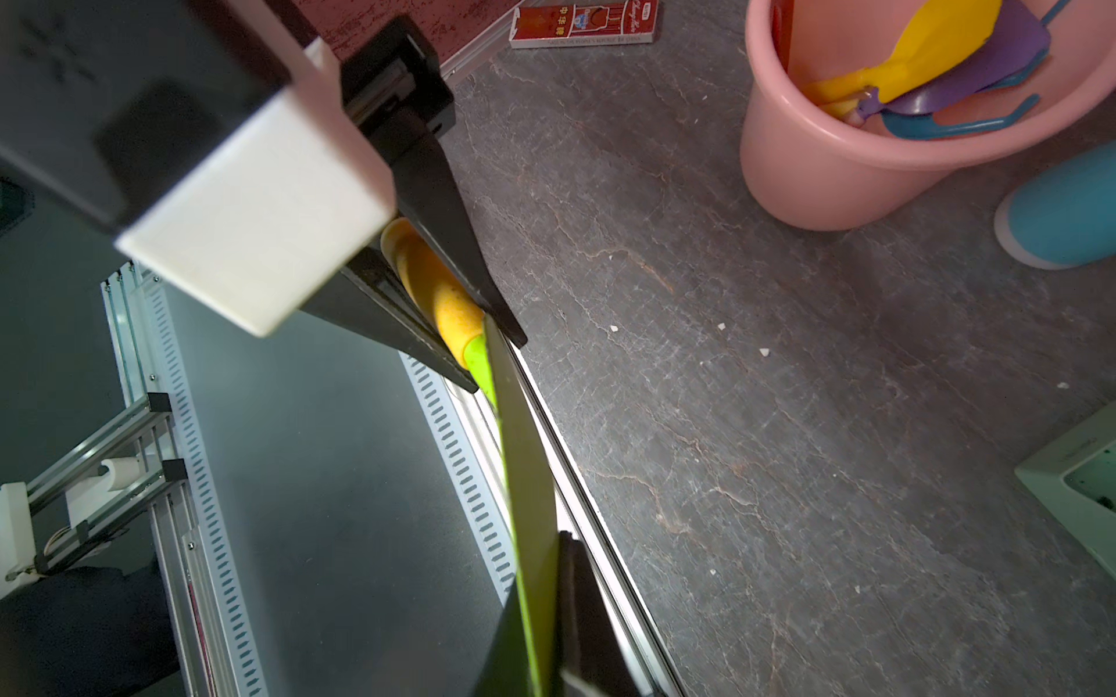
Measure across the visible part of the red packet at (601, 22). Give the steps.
Real size ≈ 19.1 cm
Opposite edges: (512, 27), (656, 20)
Size in pixels = √((656 − 512)² + (27 − 20)²) = 144 px
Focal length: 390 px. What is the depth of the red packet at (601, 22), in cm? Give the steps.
Distance = focal length × real size / size in pixels = 390 × 19.1 / 144 = 51.7 cm
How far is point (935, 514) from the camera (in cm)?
35.7
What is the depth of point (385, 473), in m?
0.497
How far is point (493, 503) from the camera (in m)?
0.457
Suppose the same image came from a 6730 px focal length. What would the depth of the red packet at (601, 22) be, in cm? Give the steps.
Distance = focal length × real size / size in pixels = 6730 × 19.1 / 144 = 892.7 cm
